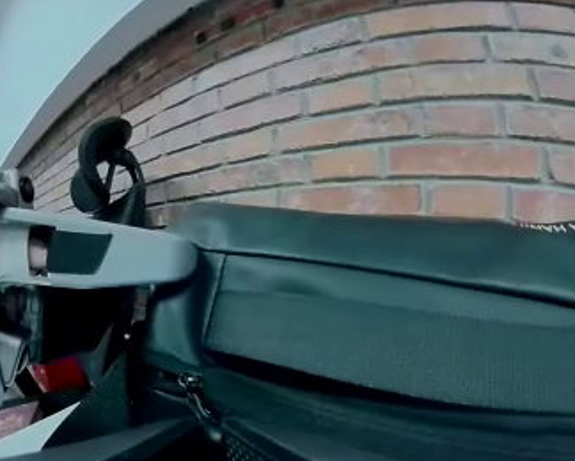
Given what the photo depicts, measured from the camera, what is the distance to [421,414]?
10.0cm

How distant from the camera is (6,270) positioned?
0.244 feet

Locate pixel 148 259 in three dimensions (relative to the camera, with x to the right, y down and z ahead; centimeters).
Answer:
(-6.3, 1.2, 11.1)

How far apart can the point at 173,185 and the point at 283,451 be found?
635mm

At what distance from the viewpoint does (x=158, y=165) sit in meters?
0.627

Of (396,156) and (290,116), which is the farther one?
(290,116)

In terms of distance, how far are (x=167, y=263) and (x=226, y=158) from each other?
1.511 ft

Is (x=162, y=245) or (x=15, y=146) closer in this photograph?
(x=162, y=245)

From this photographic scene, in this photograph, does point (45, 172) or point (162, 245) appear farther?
point (45, 172)

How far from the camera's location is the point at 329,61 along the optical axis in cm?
45.0

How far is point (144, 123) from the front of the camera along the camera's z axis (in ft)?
2.115

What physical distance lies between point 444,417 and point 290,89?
510 millimetres

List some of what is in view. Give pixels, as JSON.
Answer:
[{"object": "bag", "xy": [451, 357]}]

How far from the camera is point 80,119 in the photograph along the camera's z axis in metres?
0.795

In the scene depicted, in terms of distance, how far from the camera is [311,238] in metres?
0.132

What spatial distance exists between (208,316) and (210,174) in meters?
0.483

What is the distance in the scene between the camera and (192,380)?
10.8 centimetres

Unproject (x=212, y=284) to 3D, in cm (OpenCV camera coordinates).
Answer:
(-3.9, 2.8, 13.4)
